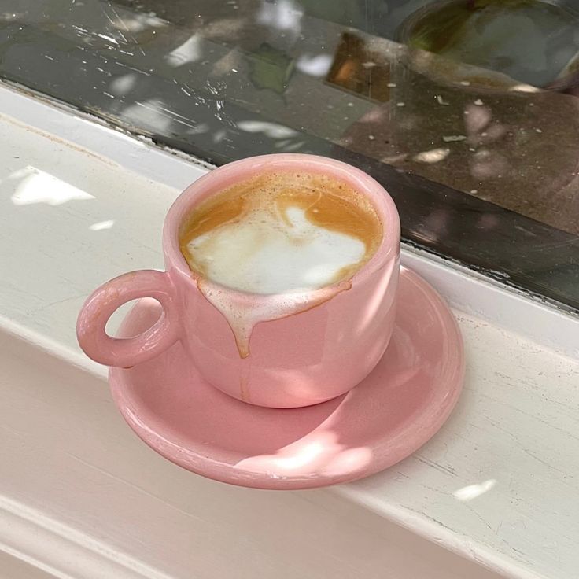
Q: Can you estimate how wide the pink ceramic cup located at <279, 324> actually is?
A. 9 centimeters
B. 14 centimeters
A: A. 9 centimeters
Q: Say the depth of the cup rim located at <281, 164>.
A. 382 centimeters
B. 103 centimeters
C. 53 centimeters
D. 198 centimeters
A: C. 53 centimeters
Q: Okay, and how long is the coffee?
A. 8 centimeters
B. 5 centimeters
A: A. 8 centimeters
